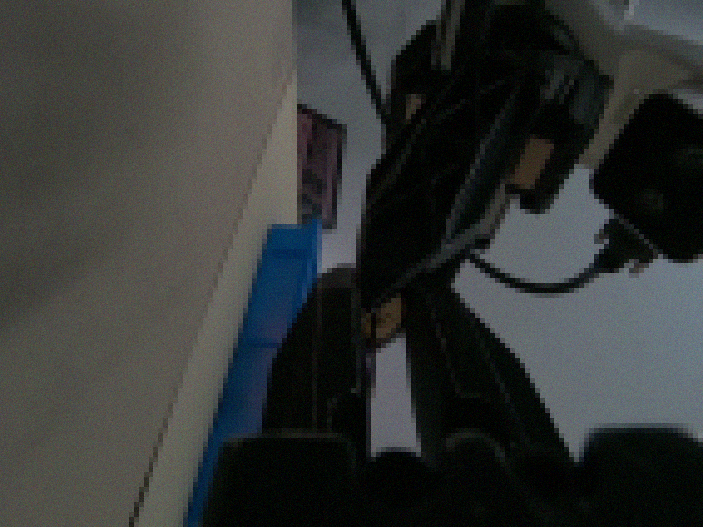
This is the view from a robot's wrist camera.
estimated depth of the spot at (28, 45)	118 millimetres
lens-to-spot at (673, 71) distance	124 millimetres
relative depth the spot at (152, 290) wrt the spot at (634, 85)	97 millimetres
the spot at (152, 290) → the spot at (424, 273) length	181 millimetres
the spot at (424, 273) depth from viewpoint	90 millimetres
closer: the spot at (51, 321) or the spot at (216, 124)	the spot at (51, 321)
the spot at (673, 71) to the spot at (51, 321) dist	213 millimetres
